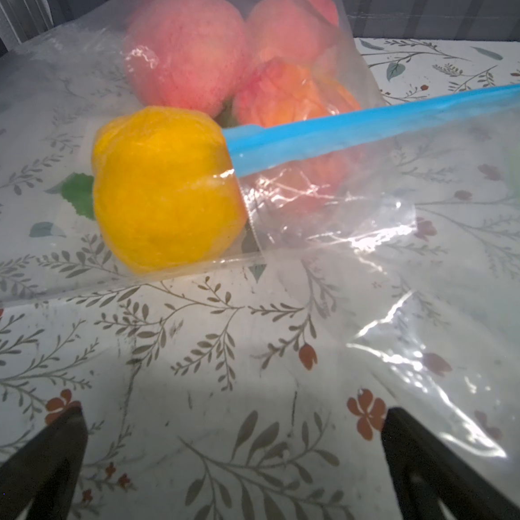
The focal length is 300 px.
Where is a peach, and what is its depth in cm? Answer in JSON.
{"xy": [185, 42], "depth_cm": 14.4}
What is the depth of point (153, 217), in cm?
11.6
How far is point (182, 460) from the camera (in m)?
0.117
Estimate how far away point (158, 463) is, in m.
0.117
